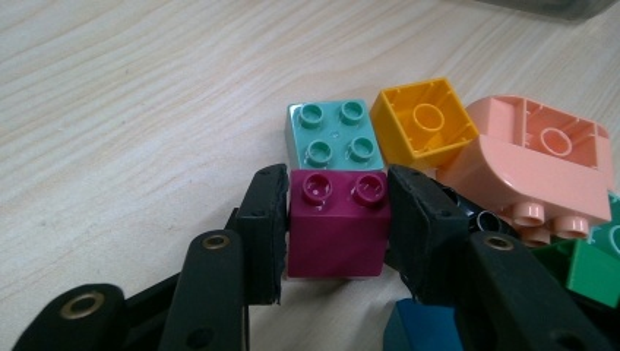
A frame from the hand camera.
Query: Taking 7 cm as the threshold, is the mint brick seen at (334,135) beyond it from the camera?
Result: yep
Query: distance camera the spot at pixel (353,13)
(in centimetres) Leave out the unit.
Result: 17.6
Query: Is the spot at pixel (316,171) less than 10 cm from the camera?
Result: yep
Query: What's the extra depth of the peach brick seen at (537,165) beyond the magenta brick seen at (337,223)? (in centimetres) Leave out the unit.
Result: 2.6
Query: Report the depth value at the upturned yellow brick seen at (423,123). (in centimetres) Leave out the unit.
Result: 13.0
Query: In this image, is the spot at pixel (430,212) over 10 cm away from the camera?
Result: nope
